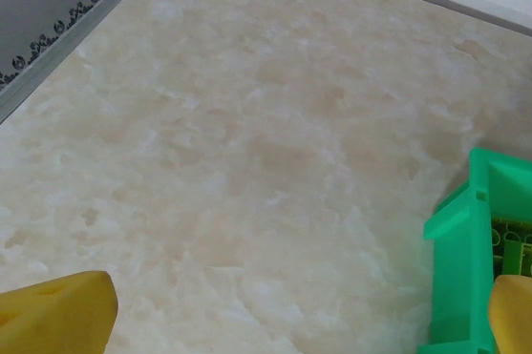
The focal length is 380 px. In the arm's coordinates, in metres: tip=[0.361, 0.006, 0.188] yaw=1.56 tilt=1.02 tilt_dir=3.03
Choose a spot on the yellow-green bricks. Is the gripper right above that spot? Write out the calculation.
Yellow-green bricks: pixel (530, 258)
Where the gripper would land: (256, 350)
Gap right in the image: about 0.181 m
Gap up in the image: about 0.057 m
Image right, in the arm's axes = (cos(yaw), sin(yaw)) = (cos(1.56), sin(1.56)) = (0.011, 1.000)
Image up, in the arm's axes = (-sin(yaw), cos(yaw)) = (-1.000, 0.011)
Move = gap right * image right + gap up * image up = 0.181 * (0.011, 1.000) + 0.057 * (-1.000, 0.011) = (-0.055, 0.182) m
Target = tip + move = (0.361, 0.006) + (-0.055, 0.182) = (0.306, 0.188) m
Distance to move = sqrt((-0.055)^2 + 0.182^2) = 0.190 m
Lined up (within 0.02 m)? 0.190 >= 0.02, so no
